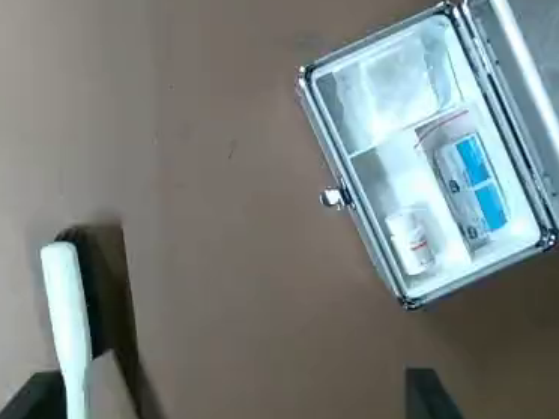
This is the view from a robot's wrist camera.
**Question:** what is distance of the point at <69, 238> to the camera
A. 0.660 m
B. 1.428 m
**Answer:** A. 0.660 m

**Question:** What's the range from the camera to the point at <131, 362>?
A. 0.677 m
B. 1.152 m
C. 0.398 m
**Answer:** A. 0.677 m

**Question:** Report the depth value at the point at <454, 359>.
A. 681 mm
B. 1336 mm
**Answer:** A. 681 mm

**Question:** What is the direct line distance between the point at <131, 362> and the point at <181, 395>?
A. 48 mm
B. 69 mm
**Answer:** B. 69 mm

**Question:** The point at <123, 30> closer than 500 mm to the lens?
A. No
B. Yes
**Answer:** A. No

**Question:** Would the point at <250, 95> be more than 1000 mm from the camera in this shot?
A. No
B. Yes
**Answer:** A. No

